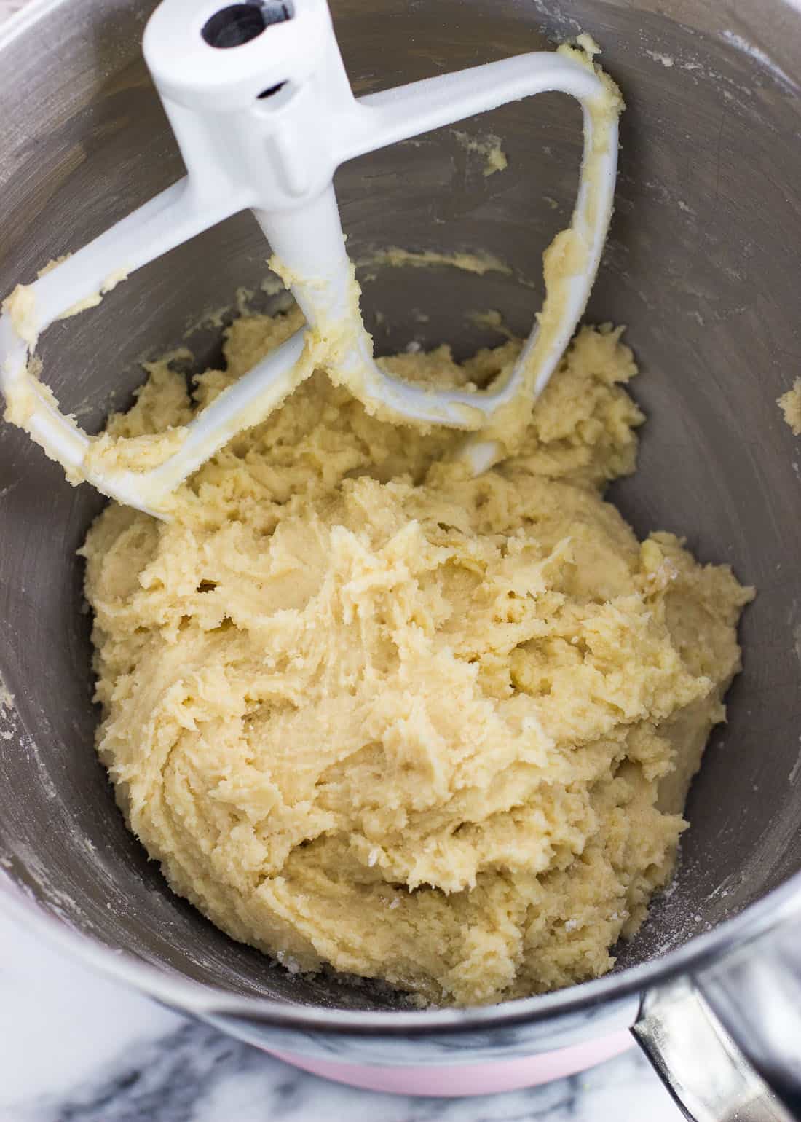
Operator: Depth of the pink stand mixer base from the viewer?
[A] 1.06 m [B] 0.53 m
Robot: B
